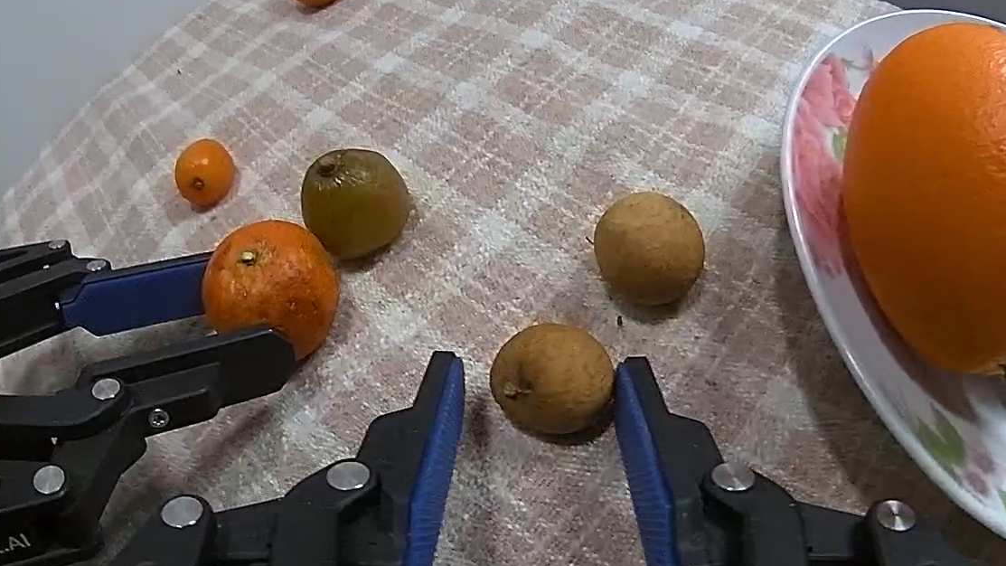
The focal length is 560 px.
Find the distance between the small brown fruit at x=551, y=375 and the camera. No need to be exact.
about 113 mm

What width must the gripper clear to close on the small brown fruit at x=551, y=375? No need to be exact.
about 27 mm

